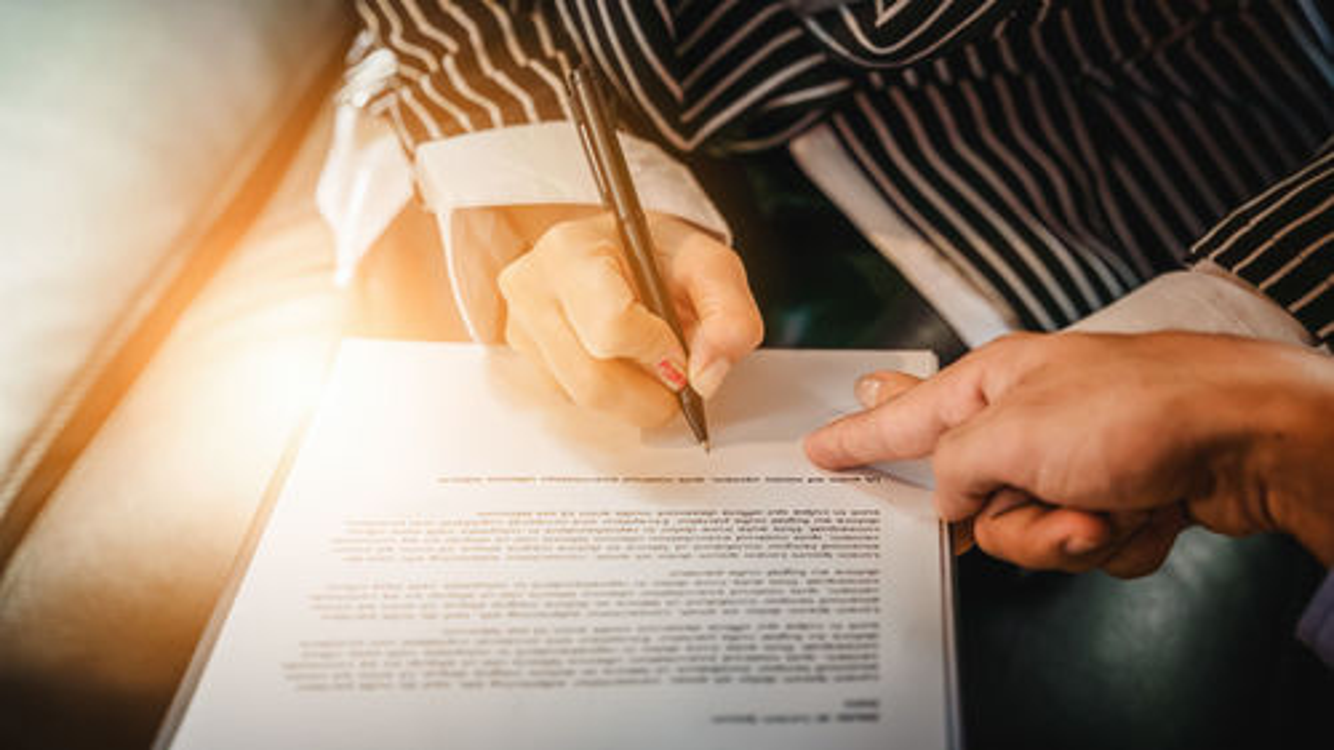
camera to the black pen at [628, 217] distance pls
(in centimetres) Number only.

29.2

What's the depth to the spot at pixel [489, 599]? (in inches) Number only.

10.4

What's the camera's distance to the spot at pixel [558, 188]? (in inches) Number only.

13.7

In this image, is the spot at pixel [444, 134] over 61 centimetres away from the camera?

no

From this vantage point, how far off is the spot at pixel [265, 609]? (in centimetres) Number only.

26.8

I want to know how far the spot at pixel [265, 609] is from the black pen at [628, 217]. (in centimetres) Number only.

16.9

